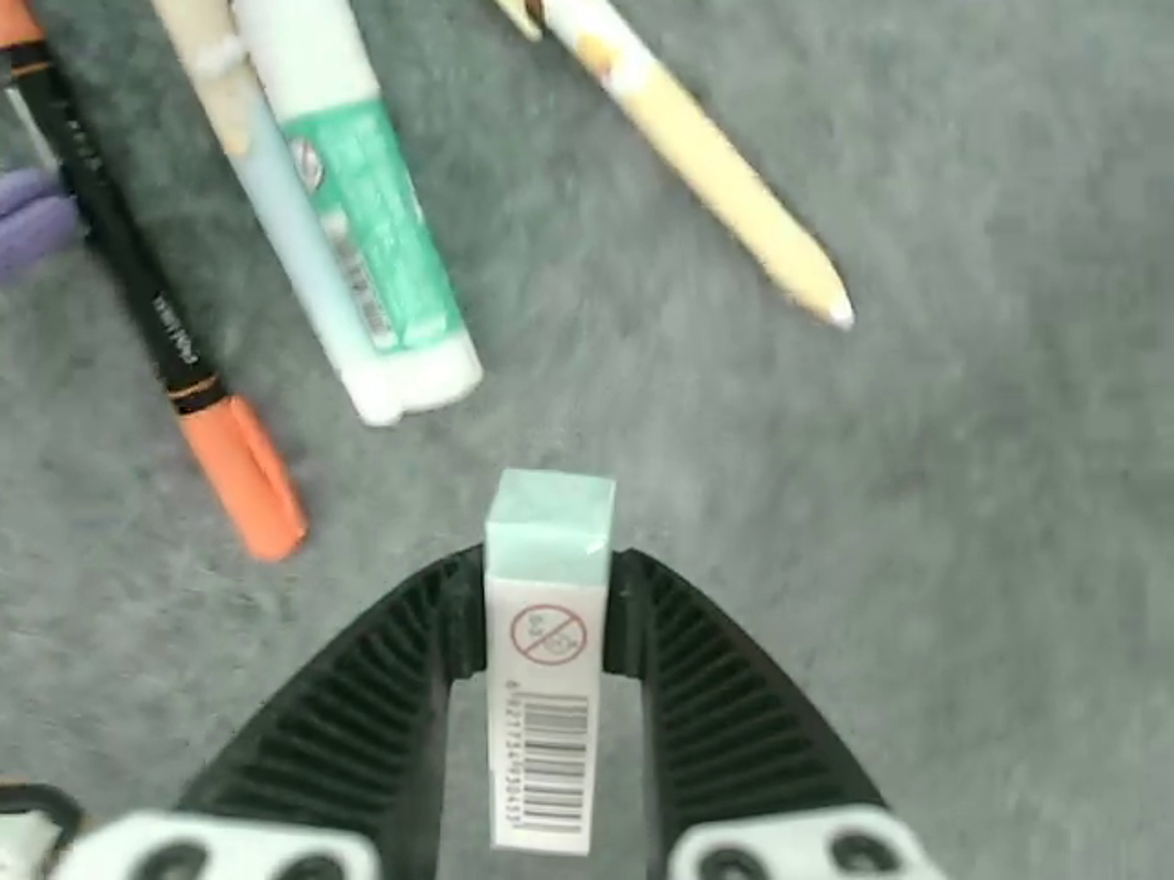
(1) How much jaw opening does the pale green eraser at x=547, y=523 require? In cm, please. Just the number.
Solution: 1.7
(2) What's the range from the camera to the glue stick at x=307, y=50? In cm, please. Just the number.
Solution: 14.4
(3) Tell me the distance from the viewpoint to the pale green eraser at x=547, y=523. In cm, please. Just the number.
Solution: 11.5
